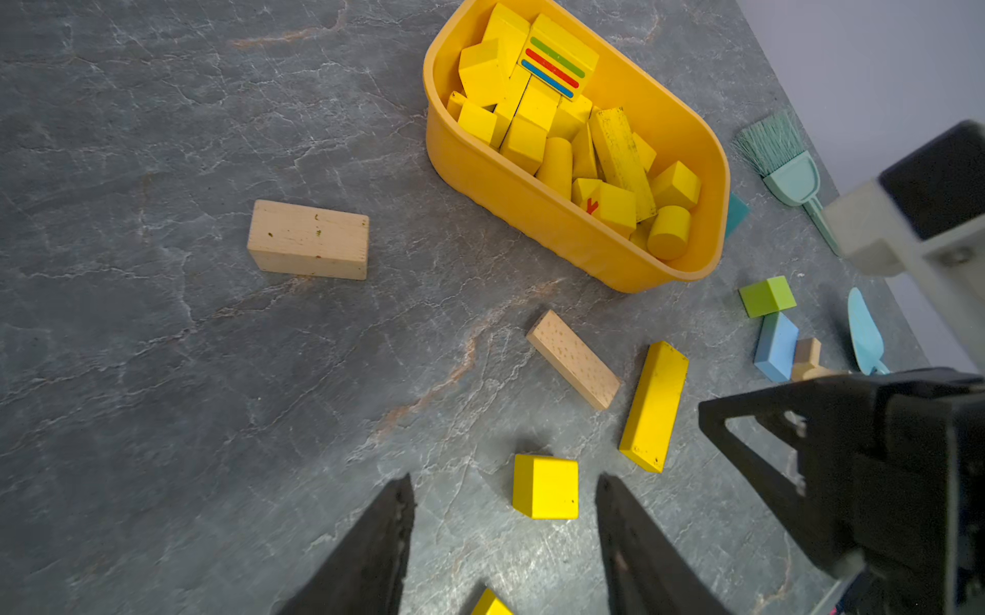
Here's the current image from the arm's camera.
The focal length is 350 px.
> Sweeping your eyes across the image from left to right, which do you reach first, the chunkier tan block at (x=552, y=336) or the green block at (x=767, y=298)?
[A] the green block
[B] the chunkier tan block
B
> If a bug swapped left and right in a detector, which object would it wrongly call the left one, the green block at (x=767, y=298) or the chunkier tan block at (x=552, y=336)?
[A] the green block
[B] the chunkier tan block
A
